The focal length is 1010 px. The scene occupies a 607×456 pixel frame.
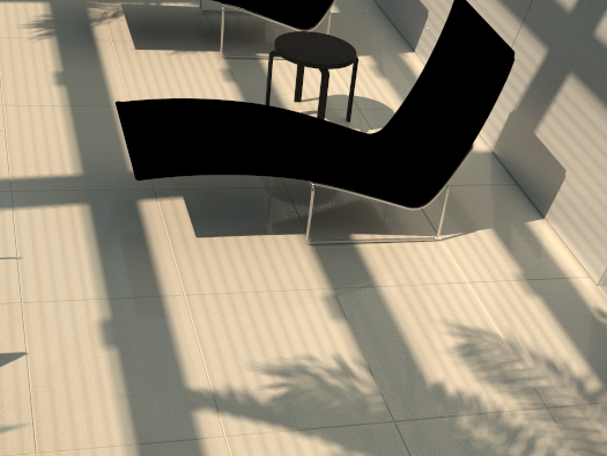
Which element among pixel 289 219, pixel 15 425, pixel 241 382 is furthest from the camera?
pixel 289 219

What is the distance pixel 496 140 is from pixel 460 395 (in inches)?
113

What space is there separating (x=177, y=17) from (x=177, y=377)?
15.3 feet

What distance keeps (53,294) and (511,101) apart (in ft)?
11.7

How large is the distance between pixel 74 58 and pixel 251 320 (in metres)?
3.36

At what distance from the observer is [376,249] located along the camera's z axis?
611 centimetres

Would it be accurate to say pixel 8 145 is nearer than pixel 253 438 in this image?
No

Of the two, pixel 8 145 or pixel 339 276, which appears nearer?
pixel 339 276

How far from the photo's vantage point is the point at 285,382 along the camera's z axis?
16.2ft

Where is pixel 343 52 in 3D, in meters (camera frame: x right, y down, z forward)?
(0.28, -1.14, 7.25)

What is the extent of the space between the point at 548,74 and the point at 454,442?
3157 millimetres

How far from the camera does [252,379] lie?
16.1ft

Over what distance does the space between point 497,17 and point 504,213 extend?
1.72 metres

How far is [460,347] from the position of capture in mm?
5334

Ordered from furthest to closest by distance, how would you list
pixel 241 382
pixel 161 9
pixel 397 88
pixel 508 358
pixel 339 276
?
pixel 161 9
pixel 397 88
pixel 339 276
pixel 508 358
pixel 241 382

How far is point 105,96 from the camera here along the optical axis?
745cm

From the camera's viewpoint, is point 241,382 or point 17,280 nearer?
point 241,382

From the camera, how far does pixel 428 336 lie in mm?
5395

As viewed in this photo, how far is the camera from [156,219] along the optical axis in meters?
6.12

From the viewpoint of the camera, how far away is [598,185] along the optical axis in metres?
6.21

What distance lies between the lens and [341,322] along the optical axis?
5.42 m

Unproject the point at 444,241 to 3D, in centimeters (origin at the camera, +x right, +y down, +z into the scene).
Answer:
(86, 8, 628)

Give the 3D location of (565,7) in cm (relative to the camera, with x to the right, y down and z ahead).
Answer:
(170, -139, 691)
